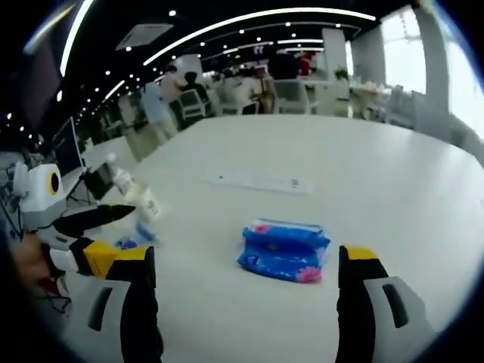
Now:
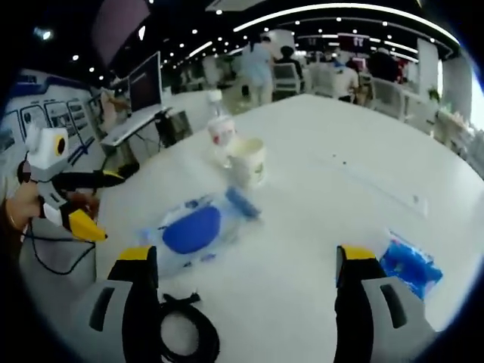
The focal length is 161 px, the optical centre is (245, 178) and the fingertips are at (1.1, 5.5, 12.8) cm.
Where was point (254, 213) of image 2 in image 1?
[151, 236]
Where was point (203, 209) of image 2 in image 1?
[125, 244]
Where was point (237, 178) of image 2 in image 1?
[141, 215]
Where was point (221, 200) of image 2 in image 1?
[134, 234]
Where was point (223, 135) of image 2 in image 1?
[124, 187]
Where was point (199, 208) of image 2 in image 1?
[122, 244]
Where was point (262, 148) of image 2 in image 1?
[147, 190]
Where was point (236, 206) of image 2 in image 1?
[142, 235]
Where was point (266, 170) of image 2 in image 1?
[158, 204]
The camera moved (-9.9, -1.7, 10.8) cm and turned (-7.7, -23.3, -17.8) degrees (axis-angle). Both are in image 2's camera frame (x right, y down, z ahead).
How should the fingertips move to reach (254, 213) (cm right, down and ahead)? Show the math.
Same point in image 1: (151, 236)
Lens distortion: too large to triangulate
Estimated depth ~ 23.2 cm
Right of the camera = (x - centre x) * depth / focal length = (254 - 245) * 23.2 / 161 = 1.3 cm
Down from the camera = (y - centre y) * depth / focal length = (213 - 178) * 23.2 / 161 = 5.0 cm
From the fingertips = (right, down, depth) - fingertips = (1.3, 5.0, 23.2) - (1.1, 5.5, 12.8) = (0.2, -0.5, 10.4) cm
Would the fingertips close on that exact spot? no
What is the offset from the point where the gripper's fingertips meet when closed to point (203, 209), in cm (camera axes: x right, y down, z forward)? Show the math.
Same point in image 1: (125, 244)
Lens distortion: too large to triangulate
Estimated depth ~ 27.1 cm
Right of the camera ~ -7.2 cm
Down from the camera ~ 5.3 cm
From the fingertips = (right, down, depth) - fingertips = (-7.2, 5.3, 27.1) - (1.1, 5.5, 12.8) = (-8.3, -0.2, 14.3) cm
Would the fingertips close on that exact spot? no
